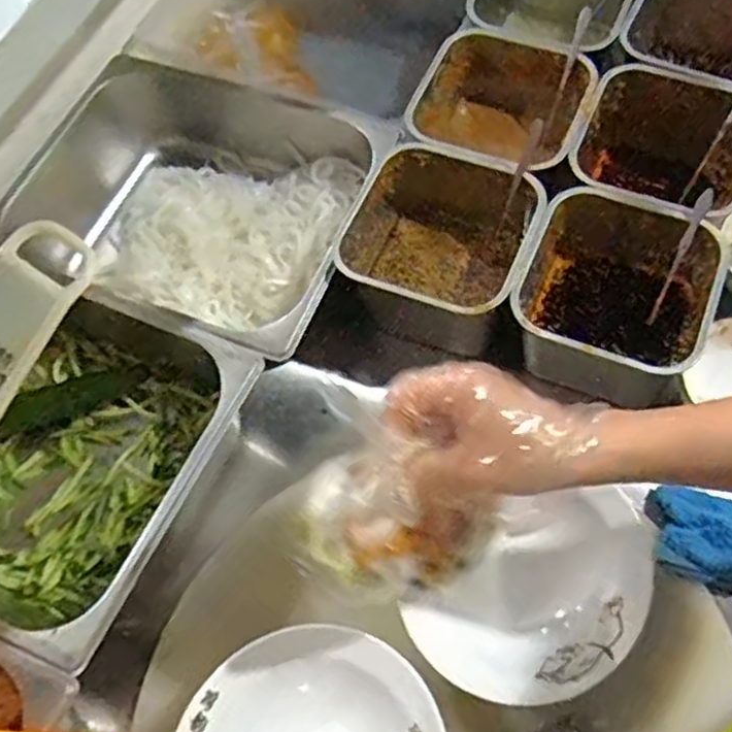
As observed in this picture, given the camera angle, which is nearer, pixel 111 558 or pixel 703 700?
pixel 703 700

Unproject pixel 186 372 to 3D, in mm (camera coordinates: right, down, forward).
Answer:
(-162, 6, 716)

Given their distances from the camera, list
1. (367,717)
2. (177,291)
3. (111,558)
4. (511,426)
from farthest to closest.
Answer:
(177,291), (111,558), (367,717), (511,426)

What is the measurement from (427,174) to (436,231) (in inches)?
2.51

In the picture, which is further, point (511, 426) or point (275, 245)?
point (275, 245)

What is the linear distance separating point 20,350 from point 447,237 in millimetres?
391

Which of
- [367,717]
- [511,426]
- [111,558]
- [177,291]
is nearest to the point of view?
[511,426]

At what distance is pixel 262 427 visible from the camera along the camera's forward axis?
75.3 cm

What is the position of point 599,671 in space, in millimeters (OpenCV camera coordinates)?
(166, 217, 509)

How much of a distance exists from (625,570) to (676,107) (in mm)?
452

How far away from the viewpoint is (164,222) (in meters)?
0.75

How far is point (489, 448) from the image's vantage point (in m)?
0.40

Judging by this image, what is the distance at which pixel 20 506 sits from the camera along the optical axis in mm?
697

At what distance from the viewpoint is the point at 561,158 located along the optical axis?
657 millimetres

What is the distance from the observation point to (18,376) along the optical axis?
2.203ft

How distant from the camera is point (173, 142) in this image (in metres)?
0.84

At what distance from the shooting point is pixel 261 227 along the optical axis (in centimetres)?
74.9

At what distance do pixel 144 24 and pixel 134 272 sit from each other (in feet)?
0.96

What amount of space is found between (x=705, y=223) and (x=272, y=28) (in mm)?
564

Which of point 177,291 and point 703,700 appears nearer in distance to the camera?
point 703,700

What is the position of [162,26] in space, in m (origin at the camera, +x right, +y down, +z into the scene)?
(-0.217, -0.372, 0.848)

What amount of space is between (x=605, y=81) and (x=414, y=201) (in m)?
0.22

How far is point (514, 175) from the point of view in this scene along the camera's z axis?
664mm
